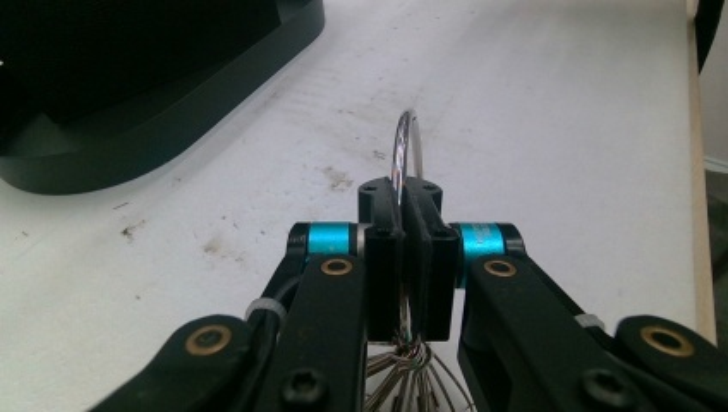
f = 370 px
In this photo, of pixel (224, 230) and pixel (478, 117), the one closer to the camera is pixel (224, 230).
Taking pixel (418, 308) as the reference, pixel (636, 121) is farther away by 14.8cm.
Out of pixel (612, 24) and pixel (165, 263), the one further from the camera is pixel (612, 24).
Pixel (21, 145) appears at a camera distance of 25.1cm.
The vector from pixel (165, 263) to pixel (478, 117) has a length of 20.3cm.
